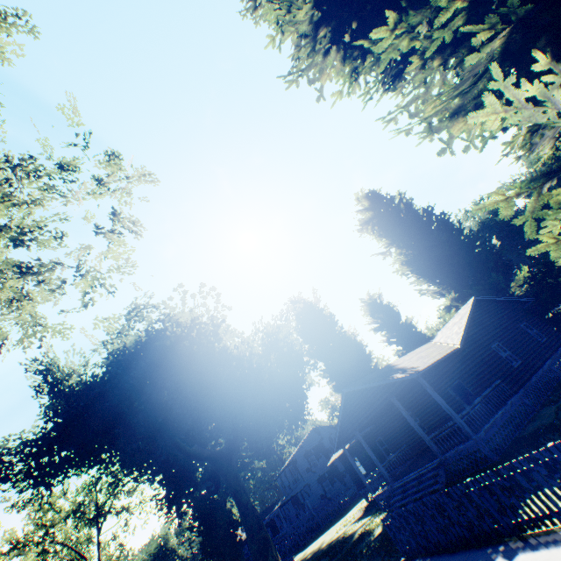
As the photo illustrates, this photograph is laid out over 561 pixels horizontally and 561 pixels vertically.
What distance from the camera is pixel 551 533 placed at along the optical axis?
5742mm

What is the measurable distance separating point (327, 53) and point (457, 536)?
13.7 meters

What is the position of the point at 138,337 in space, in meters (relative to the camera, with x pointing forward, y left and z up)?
(29.88, 15.08, -6.12)

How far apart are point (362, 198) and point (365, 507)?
3184 centimetres

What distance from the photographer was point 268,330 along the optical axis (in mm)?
31891

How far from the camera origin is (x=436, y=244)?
28.6m

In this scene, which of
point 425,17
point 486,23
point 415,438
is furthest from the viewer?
point 415,438

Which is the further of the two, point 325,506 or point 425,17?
point 325,506

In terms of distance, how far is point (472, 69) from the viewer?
4332mm

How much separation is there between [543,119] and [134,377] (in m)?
32.3

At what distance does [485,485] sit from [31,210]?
1446 cm

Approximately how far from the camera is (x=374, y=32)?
4.81 m

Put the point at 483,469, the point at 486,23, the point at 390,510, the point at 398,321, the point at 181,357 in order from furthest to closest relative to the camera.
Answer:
the point at 398,321
the point at 181,357
the point at 390,510
the point at 483,469
the point at 486,23

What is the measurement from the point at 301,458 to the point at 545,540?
41096mm

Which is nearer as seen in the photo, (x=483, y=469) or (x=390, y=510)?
(x=483, y=469)

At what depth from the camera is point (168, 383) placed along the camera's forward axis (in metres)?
30.9

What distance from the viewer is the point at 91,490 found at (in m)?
35.9

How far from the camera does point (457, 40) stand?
5.16 m

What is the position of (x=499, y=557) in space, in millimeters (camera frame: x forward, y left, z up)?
(6227, -4855, -6139)

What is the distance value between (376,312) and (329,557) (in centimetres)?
2519

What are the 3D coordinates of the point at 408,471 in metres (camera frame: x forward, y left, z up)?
(18.48, -8.40, -12.56)

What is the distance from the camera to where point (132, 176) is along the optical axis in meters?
9.55

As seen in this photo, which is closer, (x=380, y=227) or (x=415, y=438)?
(x=415, y=438)
